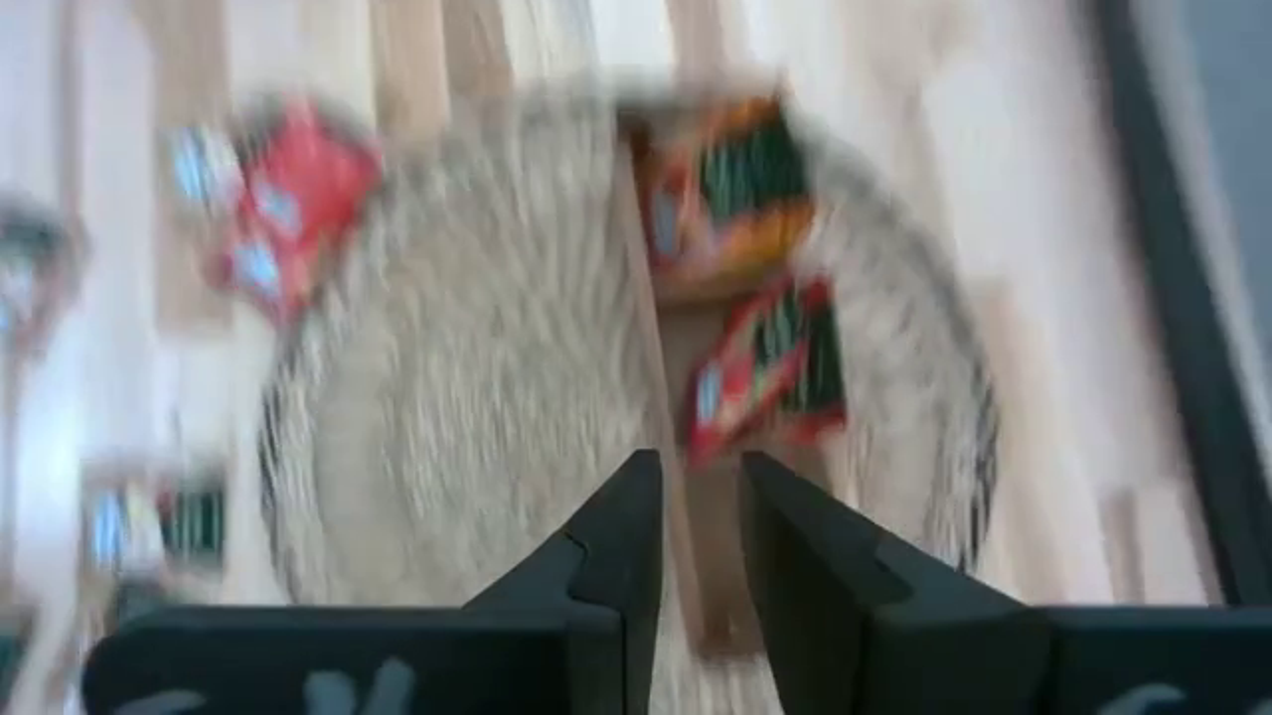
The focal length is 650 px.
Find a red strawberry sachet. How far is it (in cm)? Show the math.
Location: (766, 384)
Opposite edges: (693, 376), (837, 359)
Size in pixels = √((837 - 693)² + (376 - 359)²) = 145 px
Physical size ≈ 6.3 cm
Distance from the camera = focal length · physical size / size in pixels = 650 · 6.3 / 145 = 28.2 cm
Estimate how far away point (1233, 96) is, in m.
0.328
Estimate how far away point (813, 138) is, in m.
0.350
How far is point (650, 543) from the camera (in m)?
0.079
